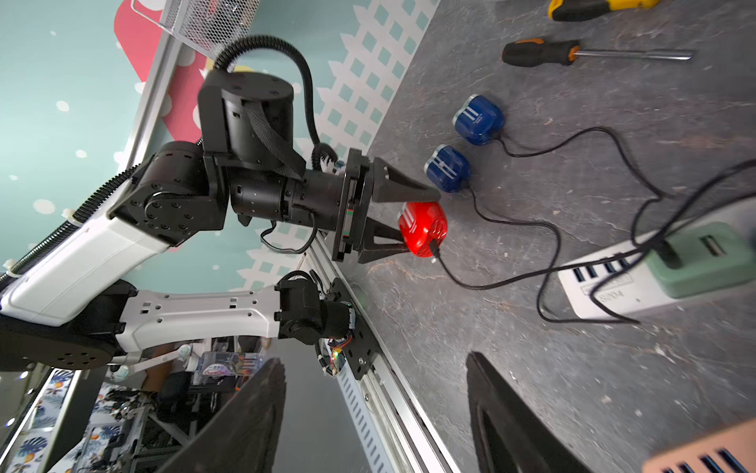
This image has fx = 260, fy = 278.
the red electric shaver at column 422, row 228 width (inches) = 1.9
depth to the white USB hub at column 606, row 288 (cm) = 21.7
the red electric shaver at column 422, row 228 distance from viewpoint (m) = 0.268
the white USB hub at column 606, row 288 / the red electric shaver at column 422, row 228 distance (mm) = 157
